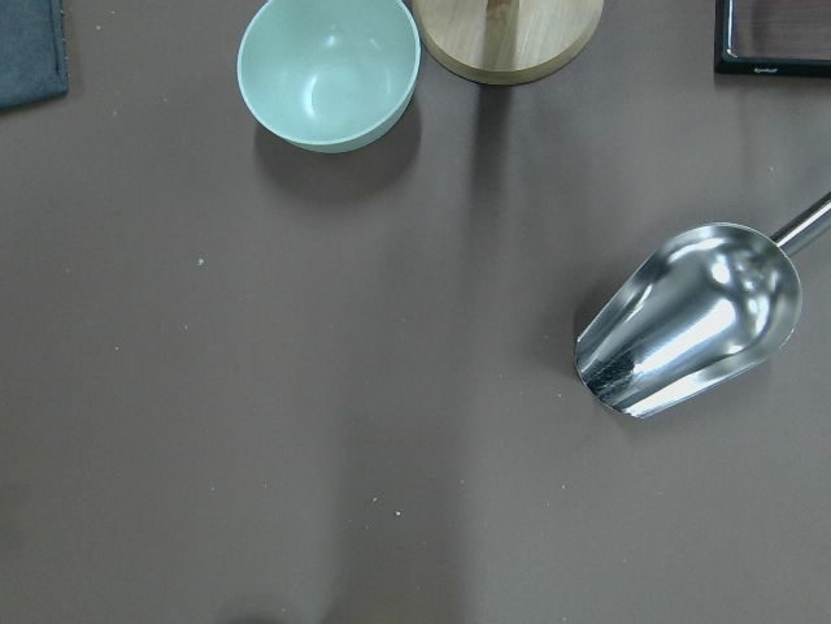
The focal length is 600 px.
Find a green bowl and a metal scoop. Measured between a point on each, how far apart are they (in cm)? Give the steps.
Green bowl: at (327, 68), depth ≈ 48.1 cm
Metal scoop: at (708, 308), depth ≈ 40.3 cm
Difference in the image plane ≈ 32.9 cm
Depth difference = 48.1 − 40.3 = 7.8 cm
Straight-line distance = √(difference in the image plane² + depth difference²) = √(32.9² + 7.8²) = 33.8 cm
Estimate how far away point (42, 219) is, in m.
0.504
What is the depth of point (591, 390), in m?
0.420
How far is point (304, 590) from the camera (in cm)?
43.0
